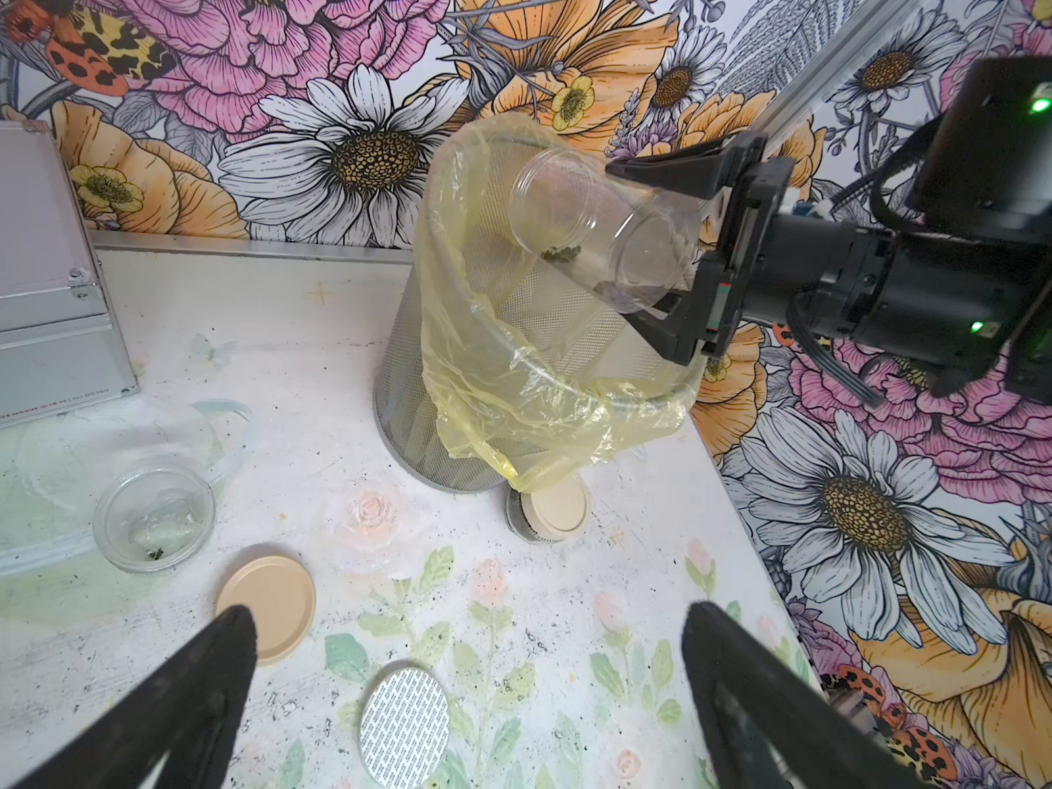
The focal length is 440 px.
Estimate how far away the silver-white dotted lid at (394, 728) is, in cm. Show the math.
True size ~ 7.9 cm
Edge pixels: (359, 728), (448, 728)
Size in pixels = 448 - 359 = 89 px
Distance = focal length * true size / size in pixels = 440 * 7.9 / 89 = 39.1 cm
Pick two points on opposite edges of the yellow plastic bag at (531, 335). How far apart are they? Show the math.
True size ~ 22.1 cm
Edge pixels: (429, 176), (610, 457)
Size in pixels = sqrt((610 - 429)**2 + (457 - 176)**2) = 334 px
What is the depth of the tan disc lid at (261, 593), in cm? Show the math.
True size ~ 7.8 cm
Edge pixels: (240, 569), (301, 638)
Size in pixels = sqrt((301 - 240)**2 + (638 - 569)**2) = 92 px
Distance = focal length * true size / size in pixels = 440 * 7.8 / 92 = 37.3 cm
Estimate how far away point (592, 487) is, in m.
0.604
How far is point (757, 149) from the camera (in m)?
0.255
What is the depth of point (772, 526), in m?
0.728
